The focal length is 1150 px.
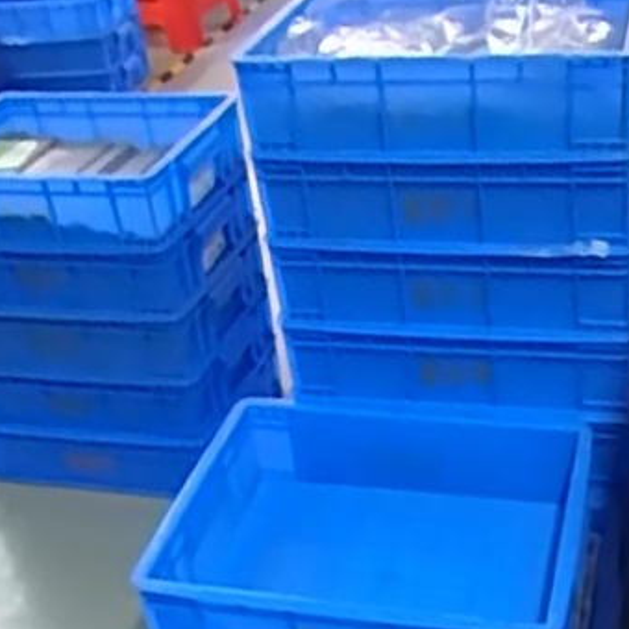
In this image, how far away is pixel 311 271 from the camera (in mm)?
1249

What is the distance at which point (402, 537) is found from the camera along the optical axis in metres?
1.333

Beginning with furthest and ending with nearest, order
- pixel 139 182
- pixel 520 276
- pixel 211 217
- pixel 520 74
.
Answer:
pixel 211 217, pixel 139 182, pixel 520 276, pixel 520 74

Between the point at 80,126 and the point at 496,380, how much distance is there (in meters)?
0.816

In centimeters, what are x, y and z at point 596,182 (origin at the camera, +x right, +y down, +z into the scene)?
(27.2, -12.7, 108.5)

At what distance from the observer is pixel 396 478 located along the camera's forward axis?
1.321 metres

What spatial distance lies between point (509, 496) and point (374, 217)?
1.149 feet

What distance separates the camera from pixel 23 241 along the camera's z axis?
5.039 feet

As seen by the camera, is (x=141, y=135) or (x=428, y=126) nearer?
(x=428, y=126)

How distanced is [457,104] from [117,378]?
0.711 metres

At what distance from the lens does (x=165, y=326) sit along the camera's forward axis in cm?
154.2

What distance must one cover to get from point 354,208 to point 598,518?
433 millimetres

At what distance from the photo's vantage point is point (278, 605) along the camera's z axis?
3.513ft

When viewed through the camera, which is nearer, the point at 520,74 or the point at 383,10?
the point at 520,74

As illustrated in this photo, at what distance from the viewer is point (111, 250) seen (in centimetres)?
150.9

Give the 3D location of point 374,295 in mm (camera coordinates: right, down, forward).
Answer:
(65, -21, 1242)

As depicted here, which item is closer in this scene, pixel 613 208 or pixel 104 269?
pixel 613 208

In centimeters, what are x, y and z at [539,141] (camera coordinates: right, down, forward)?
(21.6, -16.6, 108.3)

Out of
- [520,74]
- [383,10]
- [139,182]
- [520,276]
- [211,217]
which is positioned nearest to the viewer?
[520,74]

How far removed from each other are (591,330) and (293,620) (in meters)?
0.411

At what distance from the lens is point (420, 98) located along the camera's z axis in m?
1.101

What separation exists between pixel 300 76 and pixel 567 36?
0.279m

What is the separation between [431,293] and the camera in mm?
1218
